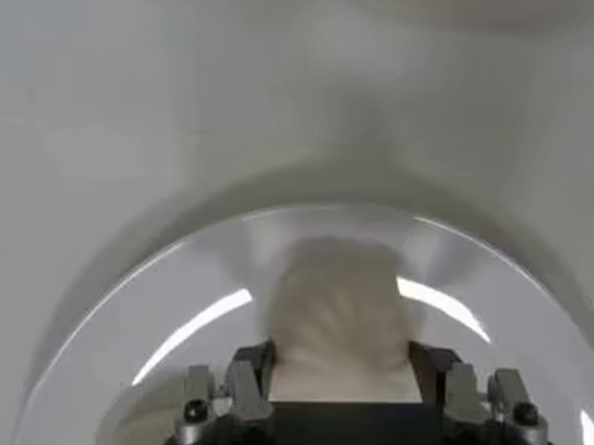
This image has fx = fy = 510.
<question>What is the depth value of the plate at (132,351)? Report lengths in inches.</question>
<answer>Approximately 9.7 inches.</answer>
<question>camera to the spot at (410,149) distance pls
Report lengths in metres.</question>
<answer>Approximately 0.272 metres.</answer>
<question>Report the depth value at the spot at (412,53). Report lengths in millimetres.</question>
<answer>Approximately 273 millimetres.</answer>
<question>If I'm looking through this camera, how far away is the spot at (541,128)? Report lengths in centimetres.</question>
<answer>Approximately 27.5 centimetres.</answer>
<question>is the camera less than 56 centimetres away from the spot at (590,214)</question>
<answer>Yes.</answer>
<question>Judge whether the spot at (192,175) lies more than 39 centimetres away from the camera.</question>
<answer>No.</answer>
